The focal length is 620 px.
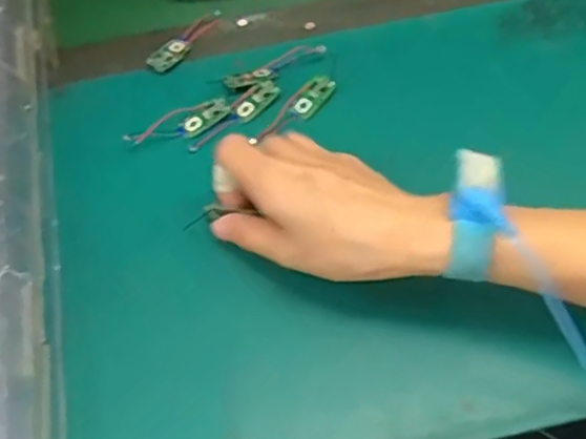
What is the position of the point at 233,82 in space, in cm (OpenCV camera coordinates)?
(-4.2, -9.6, 43.8)

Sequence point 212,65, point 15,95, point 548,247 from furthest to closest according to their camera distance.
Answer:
point 212,65, point 15,95, point 548,247

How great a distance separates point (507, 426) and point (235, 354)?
0.149 m

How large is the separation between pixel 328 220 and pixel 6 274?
16.5cm

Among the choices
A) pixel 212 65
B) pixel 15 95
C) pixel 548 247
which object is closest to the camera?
pixel 548 247

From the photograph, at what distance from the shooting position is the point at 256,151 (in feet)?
1.114

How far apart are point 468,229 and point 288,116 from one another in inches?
7.25

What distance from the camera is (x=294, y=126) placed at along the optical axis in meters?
0.429

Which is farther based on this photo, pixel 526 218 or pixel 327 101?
pixel 327 101

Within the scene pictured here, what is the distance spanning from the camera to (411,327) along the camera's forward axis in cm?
36.0

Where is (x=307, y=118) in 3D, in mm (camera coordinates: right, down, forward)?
(10, -70, 430)

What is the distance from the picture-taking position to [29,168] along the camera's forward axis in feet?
1.249

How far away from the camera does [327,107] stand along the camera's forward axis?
434 mm

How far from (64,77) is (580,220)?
36.1 cm

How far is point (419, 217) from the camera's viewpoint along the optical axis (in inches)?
11.86

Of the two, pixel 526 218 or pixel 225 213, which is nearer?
pixel 526 218

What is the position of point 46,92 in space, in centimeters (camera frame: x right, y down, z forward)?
(-17.5, -9.0, 44.5)

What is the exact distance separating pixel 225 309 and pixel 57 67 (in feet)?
0.783

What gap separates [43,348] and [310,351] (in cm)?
14.0

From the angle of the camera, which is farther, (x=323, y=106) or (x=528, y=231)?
(x=323, y=106)

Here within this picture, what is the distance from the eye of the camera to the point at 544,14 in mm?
467

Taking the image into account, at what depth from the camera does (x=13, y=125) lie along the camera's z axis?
38.3 centimetres

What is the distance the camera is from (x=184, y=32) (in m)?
0.483
